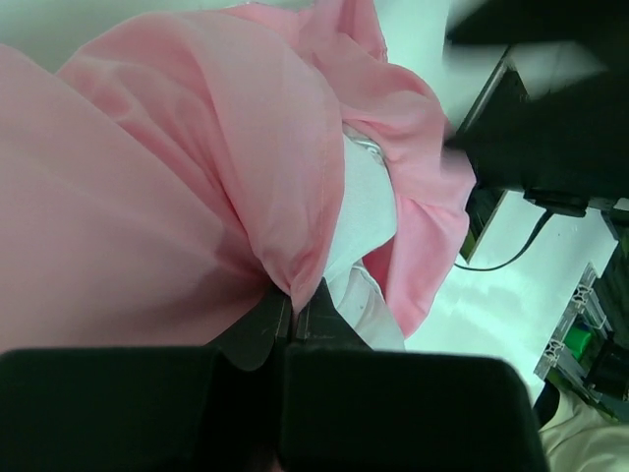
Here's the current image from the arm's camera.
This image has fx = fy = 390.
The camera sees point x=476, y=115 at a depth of 43 centimetres.
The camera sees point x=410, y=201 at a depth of 18 centimetres.
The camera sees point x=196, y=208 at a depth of 13 centimetres.
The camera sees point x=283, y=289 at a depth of 12 centimetres.
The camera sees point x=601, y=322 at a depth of 88 centimetres.
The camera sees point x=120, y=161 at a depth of 13 centimetres.
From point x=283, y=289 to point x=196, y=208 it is 4 centimetres.
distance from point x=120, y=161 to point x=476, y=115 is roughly 40 centimetres
